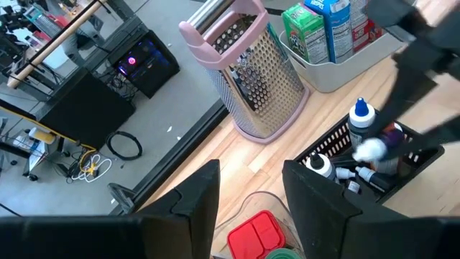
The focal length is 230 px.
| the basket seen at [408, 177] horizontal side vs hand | Right. |
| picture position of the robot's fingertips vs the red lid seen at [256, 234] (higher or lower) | Higher. |
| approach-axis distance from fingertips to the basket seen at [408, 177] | 13 centimetres. |
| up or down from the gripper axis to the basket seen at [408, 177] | Down. |
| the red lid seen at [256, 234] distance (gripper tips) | 19 centimetres. |
